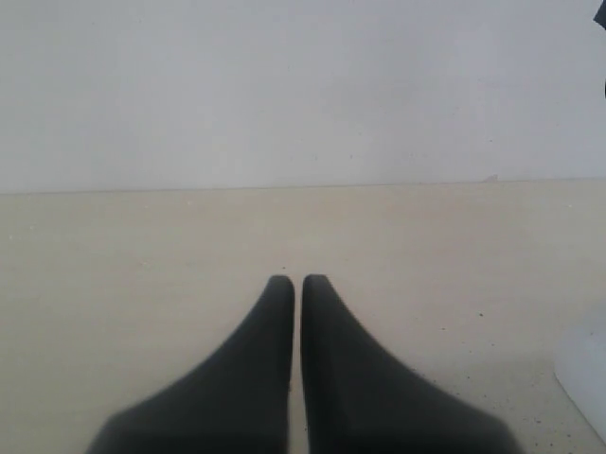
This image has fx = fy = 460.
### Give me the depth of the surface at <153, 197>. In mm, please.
About 676 millimetres

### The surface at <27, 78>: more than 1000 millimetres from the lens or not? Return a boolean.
False

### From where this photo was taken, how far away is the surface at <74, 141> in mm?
About 649 millimetres

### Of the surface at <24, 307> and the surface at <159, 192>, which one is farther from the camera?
The surface at <159, 192>

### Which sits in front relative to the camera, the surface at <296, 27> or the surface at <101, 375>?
The surface at <101, 375>

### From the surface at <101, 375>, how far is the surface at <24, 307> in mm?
About 136 millimetres

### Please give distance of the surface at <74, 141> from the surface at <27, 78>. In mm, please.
About 94 millimetres

